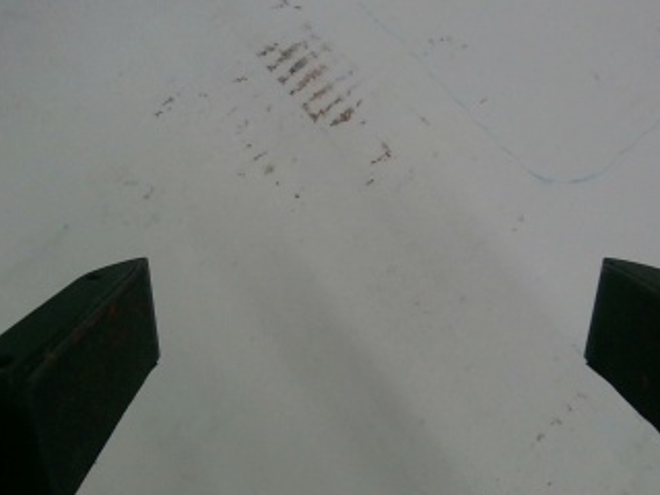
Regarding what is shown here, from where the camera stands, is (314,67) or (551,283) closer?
(551,283)

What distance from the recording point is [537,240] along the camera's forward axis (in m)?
0.24

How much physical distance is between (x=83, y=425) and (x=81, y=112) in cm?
25.0

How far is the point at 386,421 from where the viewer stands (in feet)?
0.71

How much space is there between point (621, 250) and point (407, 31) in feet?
0.59

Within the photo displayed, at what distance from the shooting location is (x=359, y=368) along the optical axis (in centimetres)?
22.4

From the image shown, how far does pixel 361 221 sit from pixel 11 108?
22.0 cm

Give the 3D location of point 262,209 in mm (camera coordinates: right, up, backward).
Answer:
(-37, 21, -247)

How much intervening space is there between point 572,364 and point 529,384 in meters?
0.03

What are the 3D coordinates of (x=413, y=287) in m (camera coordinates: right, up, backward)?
(0.044, -0.021, -0.236)

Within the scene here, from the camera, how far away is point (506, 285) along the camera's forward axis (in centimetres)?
23.7

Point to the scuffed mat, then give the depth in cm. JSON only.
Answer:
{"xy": [324, 256], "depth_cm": 24.0}

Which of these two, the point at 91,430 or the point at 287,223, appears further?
the point at 287,223

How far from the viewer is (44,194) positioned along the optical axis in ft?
0.82

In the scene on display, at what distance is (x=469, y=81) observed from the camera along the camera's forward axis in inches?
10.71

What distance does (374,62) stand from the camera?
27.5 centimetres

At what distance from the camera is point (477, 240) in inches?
9.59

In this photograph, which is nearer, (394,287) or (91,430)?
(91,430)
